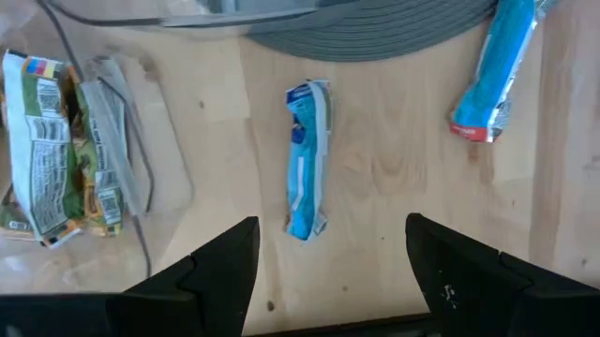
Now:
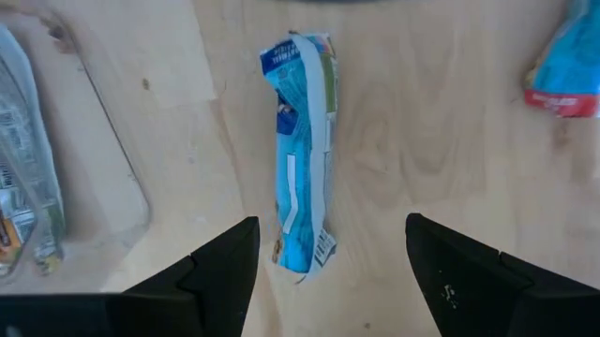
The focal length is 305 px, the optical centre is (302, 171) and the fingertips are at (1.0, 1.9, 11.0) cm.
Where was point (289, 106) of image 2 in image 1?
[301, 125]
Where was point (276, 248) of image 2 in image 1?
[286, 221]
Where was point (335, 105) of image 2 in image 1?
[331, 126]
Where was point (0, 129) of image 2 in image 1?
[97, 130]
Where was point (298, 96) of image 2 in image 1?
[308, 119]
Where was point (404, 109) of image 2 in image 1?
[375, 131]
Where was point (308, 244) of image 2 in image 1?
[310, 218]
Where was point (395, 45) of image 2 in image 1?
[370, 90]
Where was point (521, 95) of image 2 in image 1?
[447, 126]
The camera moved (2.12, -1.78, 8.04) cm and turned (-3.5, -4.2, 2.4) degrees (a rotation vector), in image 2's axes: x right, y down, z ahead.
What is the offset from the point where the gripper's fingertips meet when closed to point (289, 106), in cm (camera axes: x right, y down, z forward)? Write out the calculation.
Match in image 1: (301, 125)
Lens distortion: small
Corrected for the turn = (301, 125) rotated by (3.5, 4.2, -2.4) degrees = (321, 105)
Parallax in x = 321 − 289 = 32 px
Pixels from centre = 321 − 302 = 19 px
Depth = (focal length × move right − pixels from centre × move ahead) ÷ parallax = (305 × 2.12 − 19 × 8.04) ÷ 32 = (646.6 − 152.76) ÷ 32 = 493.84 ÷ 32 = 15.4 cm
Right of the camera = (x − centre x) × depth ÷ focal length = (289 − 302) × 15.4 ÷ 305 = -0.7 cm
Down from the camera = (y − centre y) × depth ÷ focal length = (106 − 171) × 15.4 ÷ 305 = -3.3 cm
From the fingertips = (right, down, depth) − fingertips = (-0.7, -3.3, 15.4) − (1.0, 1.9, 11.0) = (-1.7, -5.2, 4.4) cm
Between the fingers? no
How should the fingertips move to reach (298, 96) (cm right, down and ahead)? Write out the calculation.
Match in image 1: (308, 119)
Lens distortion: small
Corrected for the turn = (308, 119) rotated by (3.5, 4.2, -2.4) degrees = (328, 99)
Parallax in x = 328 − 298 = 30 px
Pixels from centre = 328 − 302 = 26 px
Depth = (focal length × move right − pixels from centre × move ahead) ÷ parallax = (305 × 2.12 − 26 × 8.04) ÷ 30 = (646.6 − 209.04) ÷ 30 = 437.56 ÷ 30 = 14.6 cm
Right of the camera = (x − centre x) × depth ÷ focal length = (298 − 302) × 14.6 ÷ 305 = -0.2 cm
Down from the camera = (y − centre y) × depth ÷ focal length = (96 − 171) × 14.6 ÷ 305 = -3.6 cm
From the fingertips = (right, down, depth) − fingertips = (-0.2, -3.6, 14.6) − (1.0, 1.9, 11.0) = (-1.2, -5.5, 3.6) cm
Between the fingers? no
